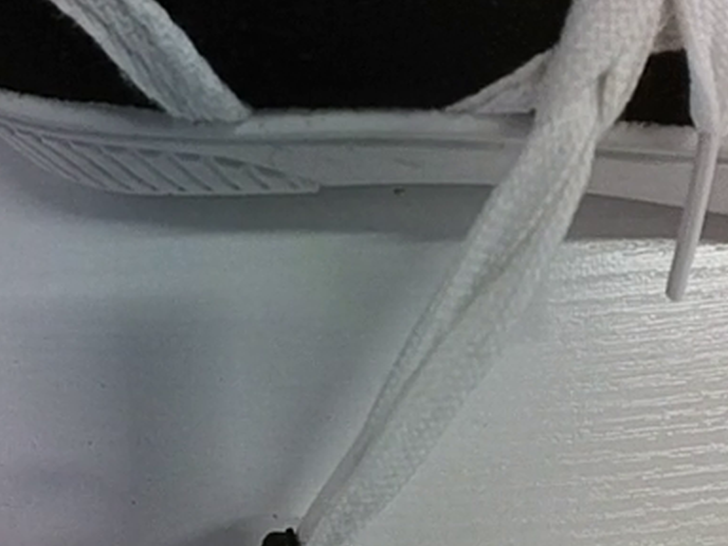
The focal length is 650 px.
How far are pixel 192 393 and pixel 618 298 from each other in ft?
0.253

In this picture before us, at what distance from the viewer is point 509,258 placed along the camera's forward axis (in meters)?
0.074

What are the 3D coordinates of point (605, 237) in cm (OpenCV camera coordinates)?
(4.2, -0.6, 10.7)

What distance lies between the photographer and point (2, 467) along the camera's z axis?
11.7 centimetres

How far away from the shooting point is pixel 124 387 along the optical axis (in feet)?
0.378

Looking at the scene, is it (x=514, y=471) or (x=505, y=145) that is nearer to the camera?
(x=505, y=145)

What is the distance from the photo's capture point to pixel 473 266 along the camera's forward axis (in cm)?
7.5

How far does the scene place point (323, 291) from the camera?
0.112 m

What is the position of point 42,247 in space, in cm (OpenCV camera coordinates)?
(-6.5, -0.5, 12.0)

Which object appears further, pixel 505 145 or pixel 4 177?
pixel 4 177

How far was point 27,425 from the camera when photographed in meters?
0.117

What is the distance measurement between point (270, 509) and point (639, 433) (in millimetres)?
66

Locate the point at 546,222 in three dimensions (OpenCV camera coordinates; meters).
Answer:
(0.021, -0.006, 0.072)

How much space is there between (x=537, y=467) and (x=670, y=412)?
0.083 feet

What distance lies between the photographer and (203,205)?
11.6cm

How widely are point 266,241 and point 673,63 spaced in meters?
0.074

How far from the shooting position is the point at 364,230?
4.41 inches

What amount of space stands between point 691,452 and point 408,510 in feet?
0.167

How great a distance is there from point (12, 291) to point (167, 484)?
0.168ft

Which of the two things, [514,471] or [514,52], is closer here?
[514,52]

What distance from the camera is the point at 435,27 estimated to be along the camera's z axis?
62 mm
